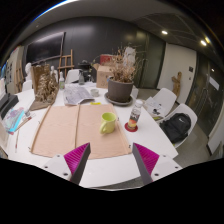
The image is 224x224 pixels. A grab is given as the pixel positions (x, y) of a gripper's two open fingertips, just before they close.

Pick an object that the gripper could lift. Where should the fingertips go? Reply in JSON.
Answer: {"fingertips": [[133, 103], [141, 109]]}

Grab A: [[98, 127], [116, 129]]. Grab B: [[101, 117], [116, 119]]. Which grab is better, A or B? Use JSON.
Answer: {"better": "B", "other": "off_balance"}

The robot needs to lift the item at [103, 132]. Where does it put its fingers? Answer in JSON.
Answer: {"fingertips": [[99, 122], [116, 124]]}

